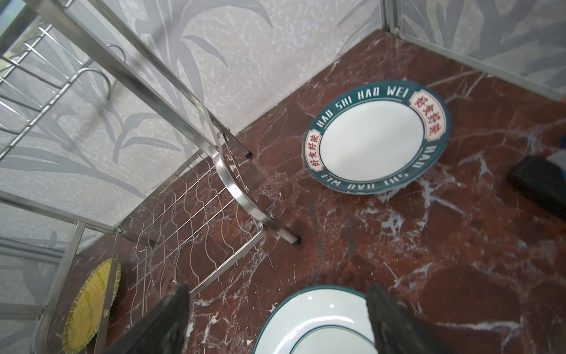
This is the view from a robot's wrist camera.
Check which of the spot at (326, 307) and the spot at (107, 32) is farther from the camera.
The spot at (107, 32) lies farther out.

Check which of the spot at (381, 263) and the spot at (302, 137) is farther from the camera.
The spot at (302, 137) lies farther out.

Check which of the spot at (422, 102) and the spot at (310, 20) is farther from the camera.
The spot at (310, 20) lies farther out.

